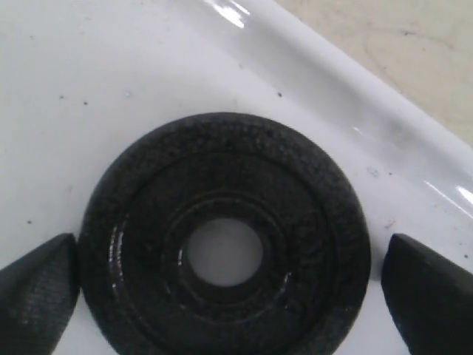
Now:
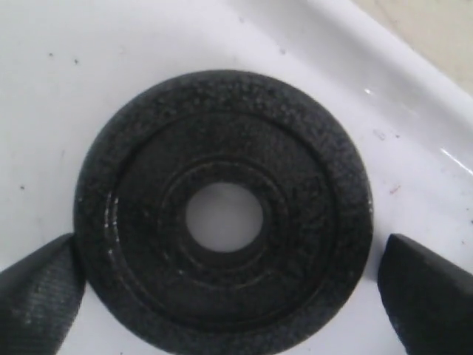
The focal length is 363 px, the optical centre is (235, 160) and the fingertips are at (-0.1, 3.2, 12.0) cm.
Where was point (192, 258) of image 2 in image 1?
[194, 292]
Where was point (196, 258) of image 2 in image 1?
[197, 292]
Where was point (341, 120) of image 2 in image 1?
[335, 160]
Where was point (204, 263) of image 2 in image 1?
[205, 298]
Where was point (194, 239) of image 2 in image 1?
[196, 274]
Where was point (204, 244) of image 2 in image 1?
[205, 279]
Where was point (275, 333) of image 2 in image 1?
out of view
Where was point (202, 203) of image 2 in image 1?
[204, 239]
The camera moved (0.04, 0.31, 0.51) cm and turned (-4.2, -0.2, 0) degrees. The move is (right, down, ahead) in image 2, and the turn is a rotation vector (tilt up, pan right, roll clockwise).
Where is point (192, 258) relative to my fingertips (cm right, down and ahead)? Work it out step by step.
Match in image 1: (194, 292)
Lens distortion: small
Corrected for the turn = (194, 292) rotated by (4.2, 0.2, 0) degrees = (196, 263)
Shift in y = 263 - 258 = 5 px, too small to triangulate
Depth by eye ≈ 10.1 cm
Right of the camera = (x - centre x) * depth / focal length = (192 - 235) * 10.1 / 363 = -1.2 cm
Down from the camera = (y - centre y) * depth / focal length = (258 - 160) * 10.1 / 363 = 2.7 cm
From the fingertips = (right, down, depth) - fingertips = (-1.2, 2.7, 10.1) - (-0.1, 3.2, 12.0) = (-1.1, -0.5, -1.9) cm
If I closed now, would that point be between the fingertips? maybe
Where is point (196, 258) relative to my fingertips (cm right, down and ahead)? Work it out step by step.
Match in image 1: (197, 292)
Lens distortion: small
Corrected for the turn = (197, 292) rotated by (4.2, 0.2, 0) degrees = (199, 263)
Shift in y = 263 - 258 = 5 px, too small to triangulate
Depth by eye ≈ 10.1 cm
Right of the camera = (x - centre x) * depth / focal length = (196 - 235) * 10.1 / 363 = -1.1 cm
Down from the camera = (y - centre y) * depth / focal length = (258 - 160) * 10.1 / 363 = 2.7 cm
From the fingertips = (right, down, depth) - fingertips = (-1.1, 2.7, 10.1) - (-0.1, 3.2, 12.0) = (-1.0, -0.5, -1.9) cm
If I closed now, would that point be between the fingertips? maybe
